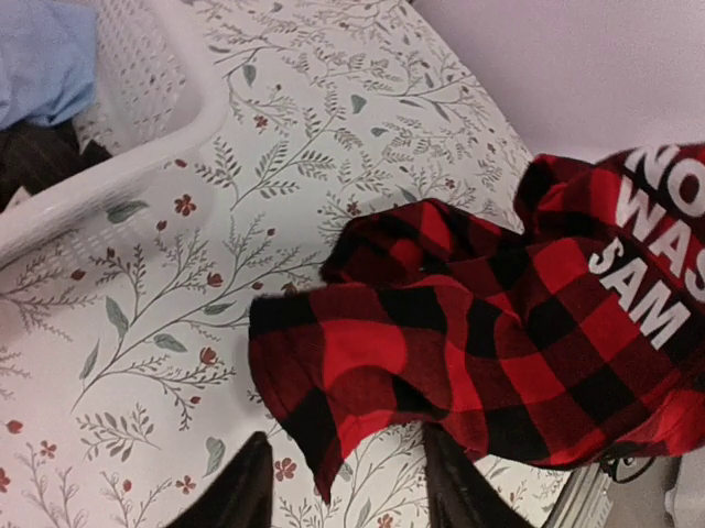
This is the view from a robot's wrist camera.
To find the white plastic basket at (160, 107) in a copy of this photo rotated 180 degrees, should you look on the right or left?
Right

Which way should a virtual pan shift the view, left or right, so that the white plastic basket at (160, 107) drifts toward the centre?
Left

